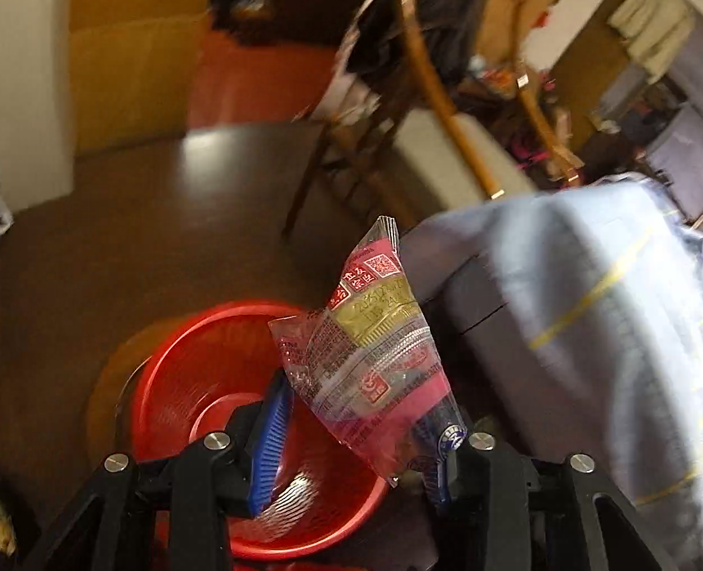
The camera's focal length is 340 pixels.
Operator: What's the z-distance of point (x=251, y=461) from the camera? Round it.
Robot: about 7cm
Operator: What's the z-distance of point (x=625, y=119) from the camera? Round it.
Robot: about 229cm
Operator: What's the z-distance of point (x=599, y=229) from the camera? Round it.
Robot: about 20cm
Operator: What's the z-distance of point (x=218, y=354) from the camera? Round it.
Robot: about 30cm
Operator: What's the z-distance of point (x=453, y=161) from the camera? Round it.
Robot: about 73cm
Operator: What's the z-distance of point (x=266, y=52) from the camera? Round it.
Robot: about 217cm
Operator: Quick one: depth of point (x=210, y=48)? Round it.
Robot: about 197cm
